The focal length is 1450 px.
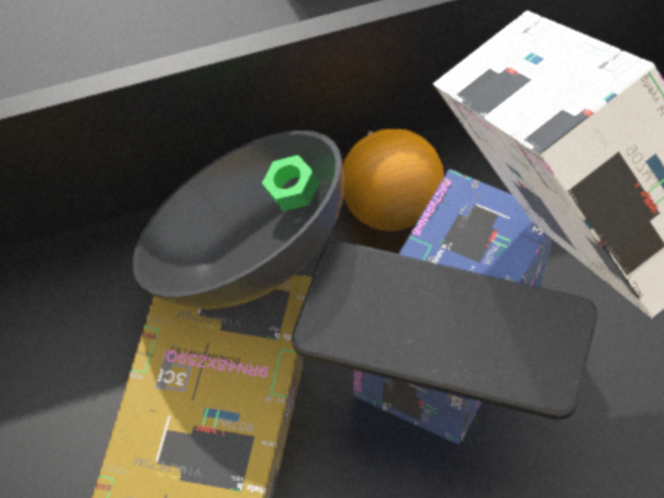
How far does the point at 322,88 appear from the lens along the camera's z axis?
0.87 metres

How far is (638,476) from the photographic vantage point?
807mm

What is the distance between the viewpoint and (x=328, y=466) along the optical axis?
0.81 meters

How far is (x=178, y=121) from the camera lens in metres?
0.85

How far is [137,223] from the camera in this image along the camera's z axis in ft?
2.96

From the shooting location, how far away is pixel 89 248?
89.1cm

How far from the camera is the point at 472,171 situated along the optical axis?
3.038 ft
